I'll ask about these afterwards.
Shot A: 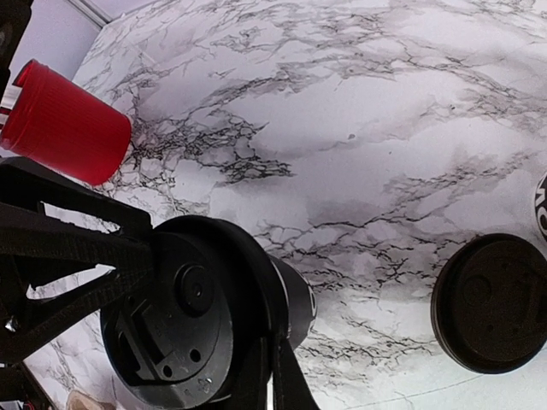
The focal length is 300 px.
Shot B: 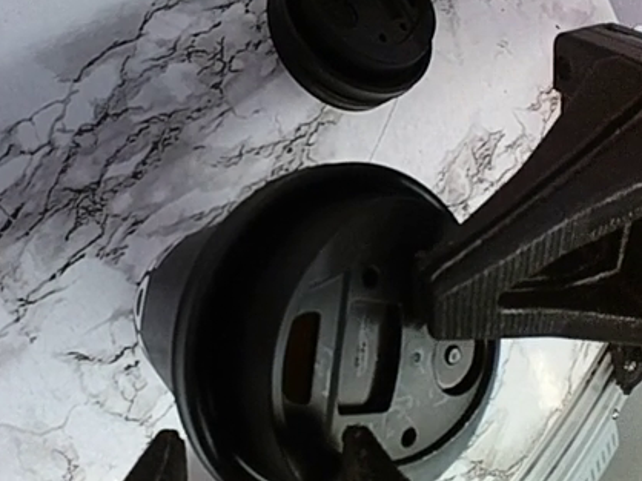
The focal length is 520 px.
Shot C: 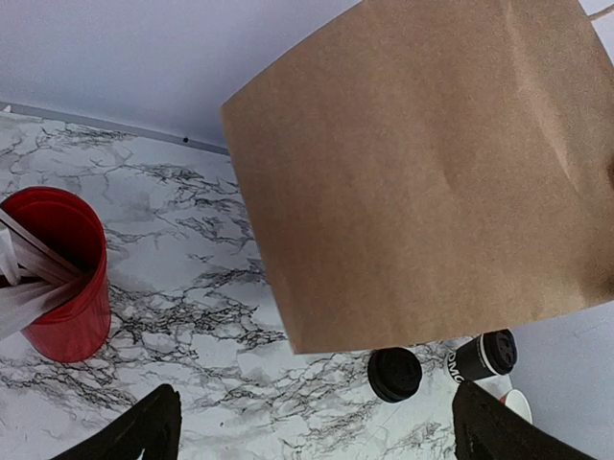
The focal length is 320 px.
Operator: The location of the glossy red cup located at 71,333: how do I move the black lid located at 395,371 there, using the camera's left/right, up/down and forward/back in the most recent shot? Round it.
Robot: left: 12 in, then up: 5 in, then back: 9 in
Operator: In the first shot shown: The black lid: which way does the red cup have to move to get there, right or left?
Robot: right
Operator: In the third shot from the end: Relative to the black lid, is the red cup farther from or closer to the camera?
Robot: farther
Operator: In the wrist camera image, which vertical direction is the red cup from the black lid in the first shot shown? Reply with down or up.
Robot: up
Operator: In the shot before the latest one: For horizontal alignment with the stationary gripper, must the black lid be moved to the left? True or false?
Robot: true
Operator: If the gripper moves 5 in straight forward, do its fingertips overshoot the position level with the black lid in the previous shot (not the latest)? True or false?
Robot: false
